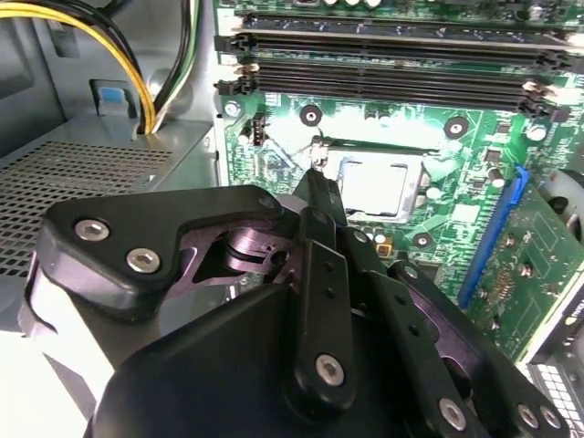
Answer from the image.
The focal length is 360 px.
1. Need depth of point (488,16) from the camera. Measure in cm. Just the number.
15.6
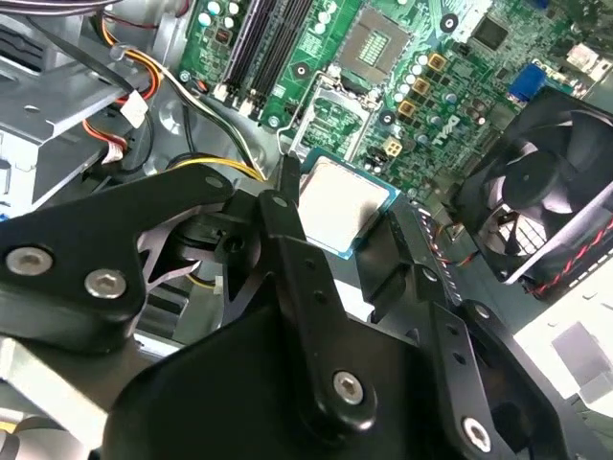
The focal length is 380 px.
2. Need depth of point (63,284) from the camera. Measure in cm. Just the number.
6.1
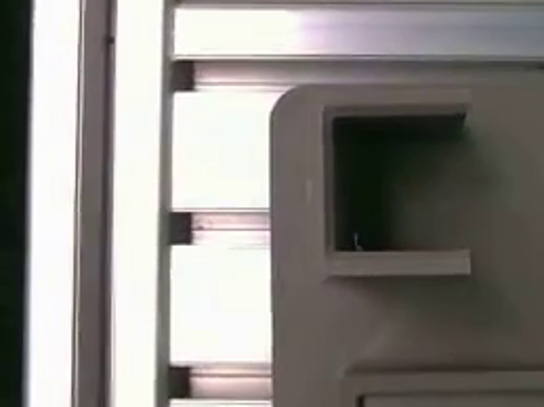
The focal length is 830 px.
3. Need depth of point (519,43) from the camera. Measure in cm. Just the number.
21.1
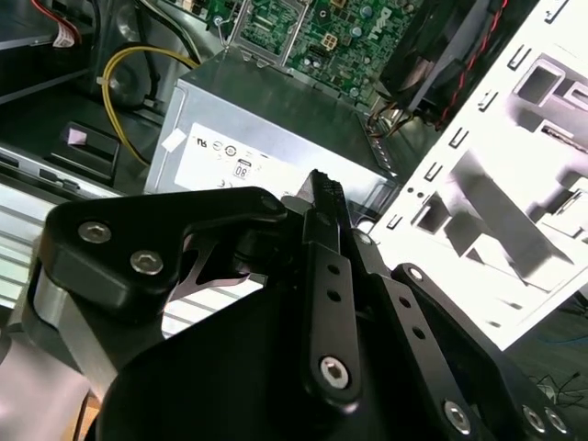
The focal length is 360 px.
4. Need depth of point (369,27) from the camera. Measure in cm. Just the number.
30.3
